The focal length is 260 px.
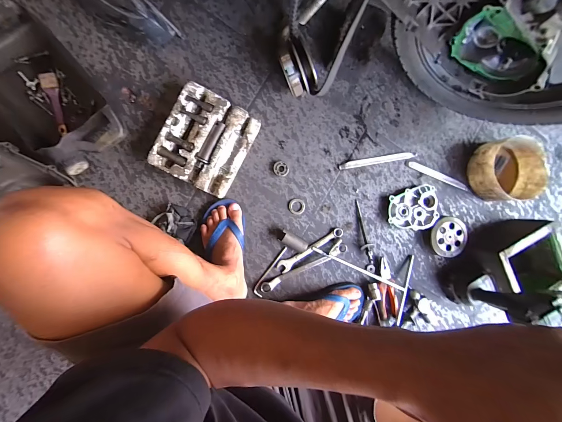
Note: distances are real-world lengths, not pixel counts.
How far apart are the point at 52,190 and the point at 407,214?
73.4 centimetres

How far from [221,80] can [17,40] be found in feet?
1.441

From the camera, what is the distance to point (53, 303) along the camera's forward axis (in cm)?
24.4

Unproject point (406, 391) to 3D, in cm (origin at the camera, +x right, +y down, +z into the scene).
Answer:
(7.9, 11.3, 16.0)

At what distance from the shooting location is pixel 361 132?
70.1cm

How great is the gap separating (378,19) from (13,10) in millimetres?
798

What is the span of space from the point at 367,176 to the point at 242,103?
386 mm

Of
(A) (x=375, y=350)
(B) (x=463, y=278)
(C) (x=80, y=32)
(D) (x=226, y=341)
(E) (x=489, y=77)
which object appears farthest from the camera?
(B) (x=463, y=278)

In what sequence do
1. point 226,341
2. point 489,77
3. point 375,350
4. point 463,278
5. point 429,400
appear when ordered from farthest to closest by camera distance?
point 463,278
point 489,77
point 226,341
point 375,350
point 429,400

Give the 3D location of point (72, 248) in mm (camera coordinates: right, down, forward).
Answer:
(-203, 37, 249)

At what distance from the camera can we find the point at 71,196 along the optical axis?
264 millimetres

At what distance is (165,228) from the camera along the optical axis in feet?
1.989

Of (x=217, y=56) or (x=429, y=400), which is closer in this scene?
(x=429, y=400)

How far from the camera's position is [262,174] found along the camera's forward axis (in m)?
0.668

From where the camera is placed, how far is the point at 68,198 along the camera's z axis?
0.260 m

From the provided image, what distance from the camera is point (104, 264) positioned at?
273 mm

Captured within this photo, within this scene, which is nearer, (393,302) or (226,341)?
(226,341)

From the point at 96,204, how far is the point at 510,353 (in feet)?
1.249

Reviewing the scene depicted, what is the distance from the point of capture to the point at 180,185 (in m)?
0.637

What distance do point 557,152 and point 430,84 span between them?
506 millimetres

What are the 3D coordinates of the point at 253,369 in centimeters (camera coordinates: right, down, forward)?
(-2.5, 13.9, 22.5)

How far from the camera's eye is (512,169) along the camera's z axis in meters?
0.785

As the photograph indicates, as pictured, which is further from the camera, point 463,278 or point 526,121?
point 463,278
